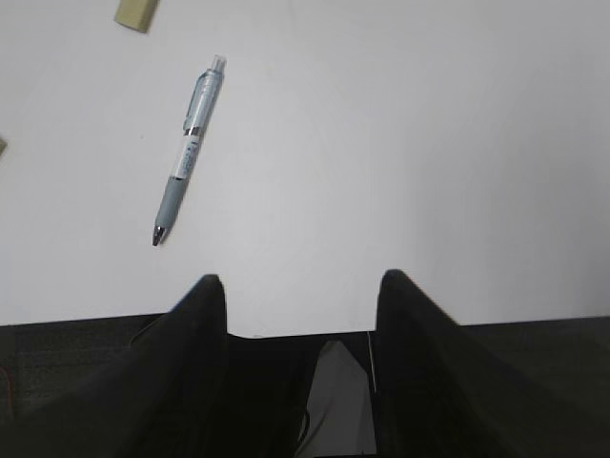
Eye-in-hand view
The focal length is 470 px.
> i need the depth for the spot at x=61, y=121
(Unit: cm) No need to be exact.
About 37 cm.
> does the spot at x=74, y=211 sit closer to the lens than the spot at x=495, y=200 does
Answer yes or no.
No.
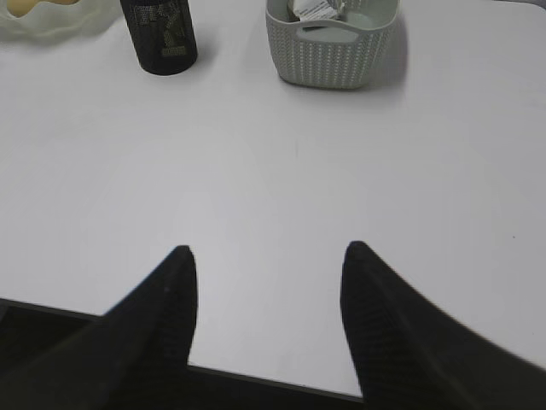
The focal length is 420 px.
> i need the depth for the spot at x=515, y=374
(Unit: cm) No need to be exact.
About 6 cm.
> does the spot at x=272, y=22 sit closer to the lens than the spot at x=81, y=18 does
Answer yes or no.
Yes.
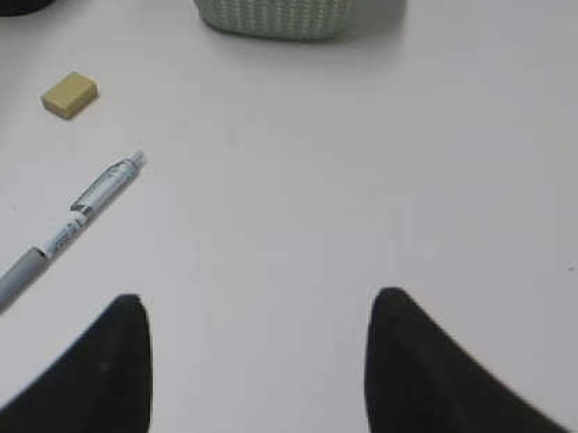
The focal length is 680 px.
> i need the depth for the spot at x=282, y=403
(Unit: cm) No need to be exact.
About 35 cm.
> does the spot at x=571, y=167 sit closer to the lens than the spot at x=443, y=301 does
Answer yes or no.
No.
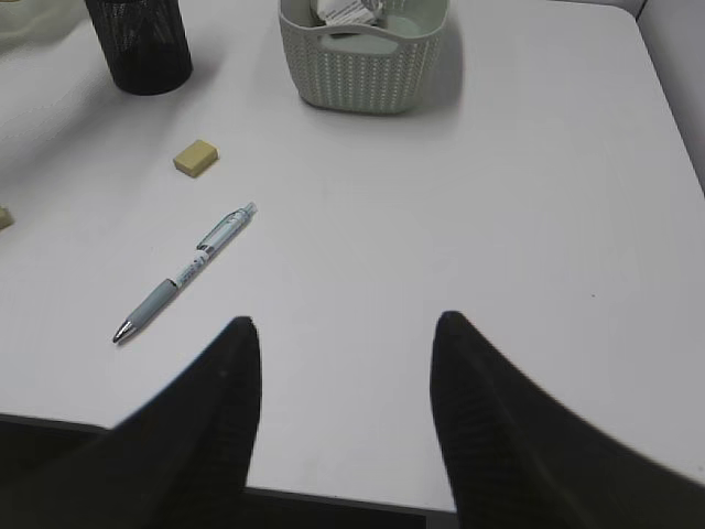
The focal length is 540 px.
> i need the depth for the spot at x=570, y=214
(Unit: cm) No need to be exact.
About 45 cm.
> does the spot at x=440, y=358 sit closer to the lens than the spot at x=685, y=118 does
Answer yes or no.
Yes.
